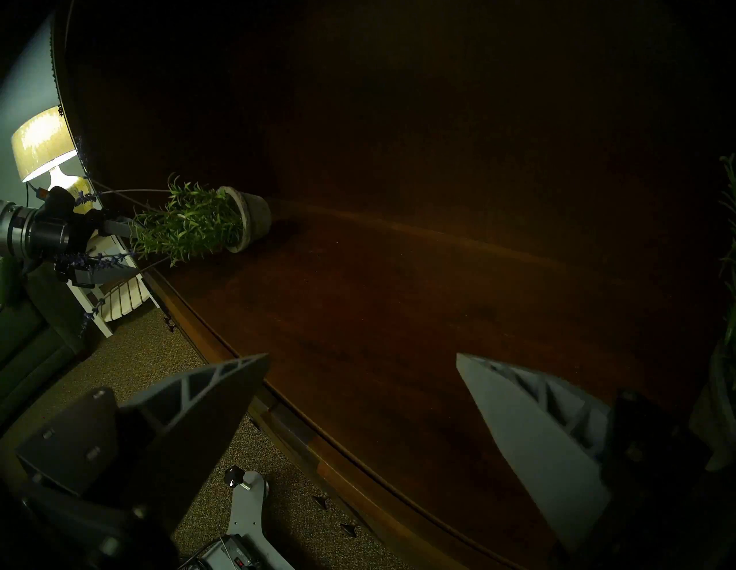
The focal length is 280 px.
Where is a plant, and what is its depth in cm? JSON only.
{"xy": [200, 220], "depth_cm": 35.3}
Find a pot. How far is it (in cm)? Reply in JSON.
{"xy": [254, 208], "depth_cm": 41.3}
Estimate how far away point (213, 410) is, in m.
0.074
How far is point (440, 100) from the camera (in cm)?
28.3
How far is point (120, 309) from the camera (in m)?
1.622
